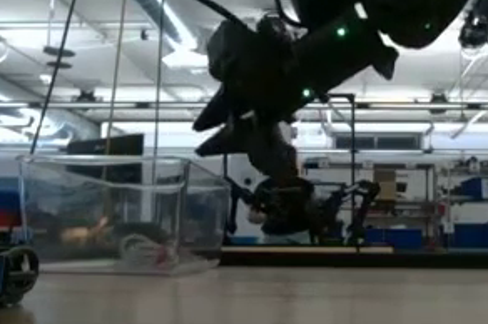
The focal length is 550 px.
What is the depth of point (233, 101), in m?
0.568
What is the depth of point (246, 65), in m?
0.454
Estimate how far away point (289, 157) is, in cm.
49.4
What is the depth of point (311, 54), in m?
0.491
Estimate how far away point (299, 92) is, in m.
0.508
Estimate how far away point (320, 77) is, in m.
0.499
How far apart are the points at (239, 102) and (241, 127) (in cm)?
7.0
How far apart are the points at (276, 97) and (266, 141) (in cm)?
5.6
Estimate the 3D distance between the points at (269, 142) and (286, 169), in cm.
3.1
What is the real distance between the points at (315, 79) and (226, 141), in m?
0.111
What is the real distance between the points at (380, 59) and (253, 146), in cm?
13.4
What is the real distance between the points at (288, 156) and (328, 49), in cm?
10.2
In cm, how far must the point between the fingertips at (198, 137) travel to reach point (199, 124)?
1.7
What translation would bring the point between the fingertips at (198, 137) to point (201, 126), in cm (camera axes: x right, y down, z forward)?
0.1, -1.3, 1.0
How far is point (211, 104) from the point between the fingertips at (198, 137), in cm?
3.8
